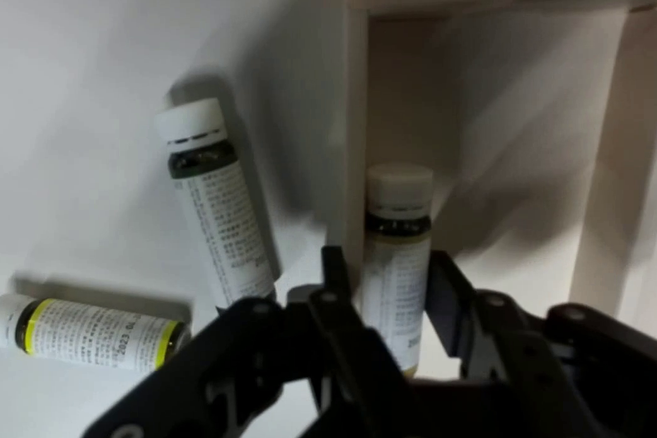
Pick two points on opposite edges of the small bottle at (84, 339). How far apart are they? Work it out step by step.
Real size: about 2.2 cm
Opposite edges: (81, 363), (90, 305)
Size in pixels = sqrt((90 - 81)^2 + (363 - 305)^2) = 59 px
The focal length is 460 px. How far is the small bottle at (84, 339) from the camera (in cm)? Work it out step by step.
Depth = focal length * real size / size in pixels = 460 * 2.2 / 59 = 17.2 cm
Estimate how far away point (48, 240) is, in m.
0.190
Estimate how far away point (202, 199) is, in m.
0.153
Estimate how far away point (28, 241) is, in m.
0.191
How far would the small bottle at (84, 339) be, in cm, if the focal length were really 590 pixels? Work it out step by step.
Depth = focal length * real size / size in pixels = 590 * 2.2 / 59 = 22.0 cm
